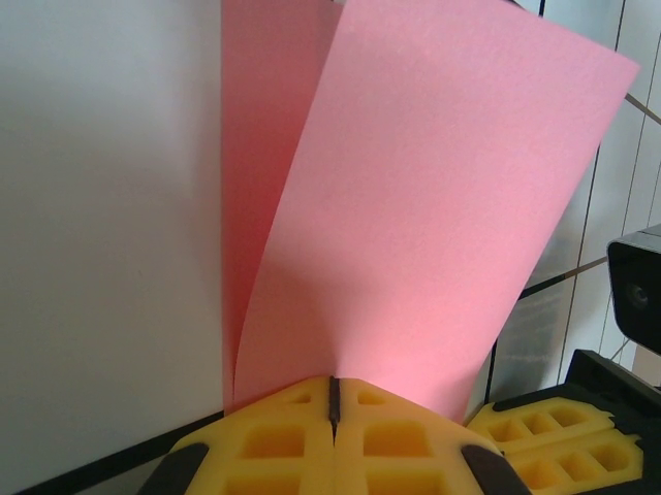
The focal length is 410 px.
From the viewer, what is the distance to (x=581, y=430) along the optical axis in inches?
5.42

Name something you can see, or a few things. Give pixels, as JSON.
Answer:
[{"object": "sheet", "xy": [413, 207]}]

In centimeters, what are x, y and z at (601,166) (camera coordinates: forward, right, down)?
(22.6, 15.2, -4.7)

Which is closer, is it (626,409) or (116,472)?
(116,472)

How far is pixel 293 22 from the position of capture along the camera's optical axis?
0.235ft

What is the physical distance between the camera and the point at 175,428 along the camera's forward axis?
2.78 inches

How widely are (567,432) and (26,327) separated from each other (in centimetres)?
15.7

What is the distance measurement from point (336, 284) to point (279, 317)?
0.01m

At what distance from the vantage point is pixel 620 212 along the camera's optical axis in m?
0.28

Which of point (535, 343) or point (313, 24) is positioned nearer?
point (313, 24)

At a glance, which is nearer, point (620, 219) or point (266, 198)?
point (266, 198)

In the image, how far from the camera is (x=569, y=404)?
150 mm

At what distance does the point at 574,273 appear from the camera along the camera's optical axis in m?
0.23

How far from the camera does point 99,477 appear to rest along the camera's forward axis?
0.06 m

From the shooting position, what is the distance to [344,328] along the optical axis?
0.10 metres

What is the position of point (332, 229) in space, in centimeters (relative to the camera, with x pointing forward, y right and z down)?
(8.5, 0.1, -0.4)

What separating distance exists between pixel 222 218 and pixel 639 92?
0.30 m

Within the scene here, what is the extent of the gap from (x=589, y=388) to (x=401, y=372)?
113mm
